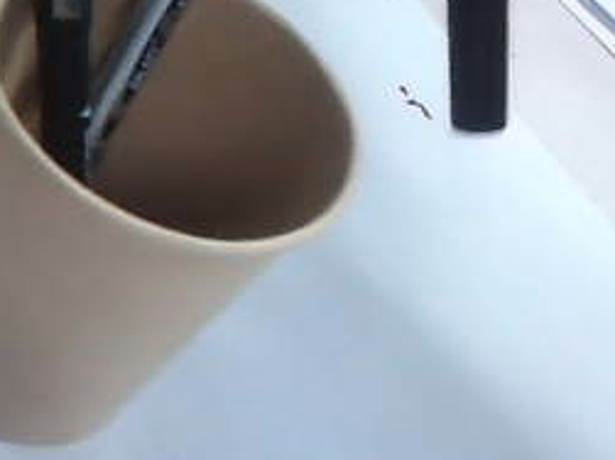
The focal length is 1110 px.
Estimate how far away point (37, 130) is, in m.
0.222
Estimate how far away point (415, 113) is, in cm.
39.1
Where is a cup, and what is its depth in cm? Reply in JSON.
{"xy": [74, 287], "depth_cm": 19.8}
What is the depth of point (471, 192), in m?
0.376
